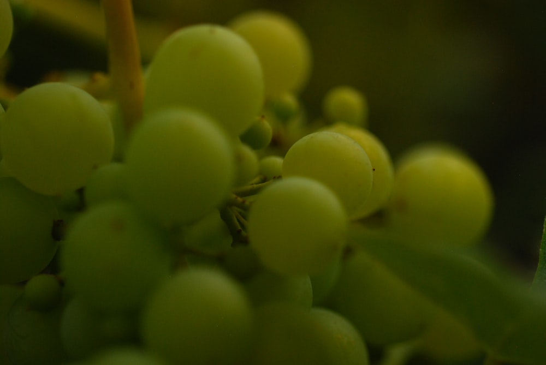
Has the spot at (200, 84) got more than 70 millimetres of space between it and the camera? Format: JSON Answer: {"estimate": true}
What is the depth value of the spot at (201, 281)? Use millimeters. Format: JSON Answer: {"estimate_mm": 91}
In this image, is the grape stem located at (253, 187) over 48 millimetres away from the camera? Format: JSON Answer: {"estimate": true}
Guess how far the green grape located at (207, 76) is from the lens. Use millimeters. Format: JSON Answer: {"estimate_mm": 104}
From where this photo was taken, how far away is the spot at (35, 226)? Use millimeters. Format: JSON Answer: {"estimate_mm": 109}
